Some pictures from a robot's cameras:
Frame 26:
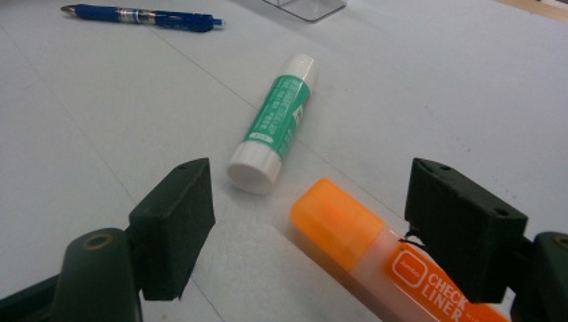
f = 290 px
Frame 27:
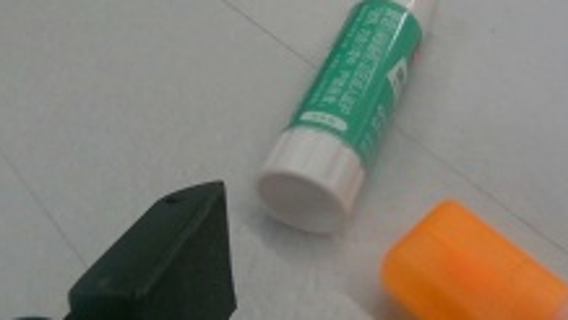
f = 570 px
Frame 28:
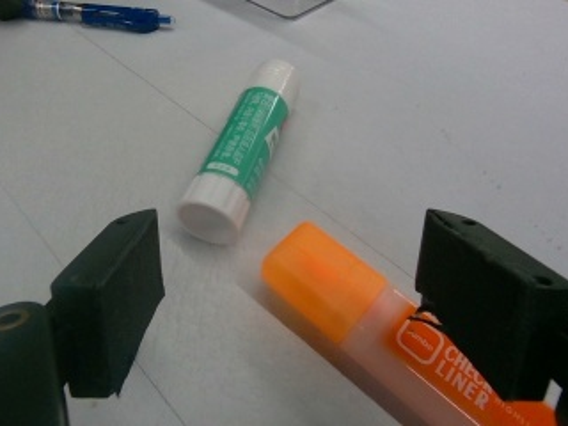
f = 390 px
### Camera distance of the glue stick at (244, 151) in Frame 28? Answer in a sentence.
The glue stick at (244, 151) in Frame 28 sits about 15.0 cm away.

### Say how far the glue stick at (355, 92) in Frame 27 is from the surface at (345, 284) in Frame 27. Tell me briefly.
Looks like 5.0 cm.

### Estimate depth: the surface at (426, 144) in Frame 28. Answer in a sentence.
I'd estimate 20.0 cm.

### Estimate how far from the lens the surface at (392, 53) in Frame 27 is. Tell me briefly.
Approximately 16.1 cm.

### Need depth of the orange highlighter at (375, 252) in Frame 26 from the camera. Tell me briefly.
Maybe 11.8 cm.

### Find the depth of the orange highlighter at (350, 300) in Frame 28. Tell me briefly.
12.3 cm.

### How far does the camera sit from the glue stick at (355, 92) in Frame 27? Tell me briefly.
Approximately 14.9 cm.

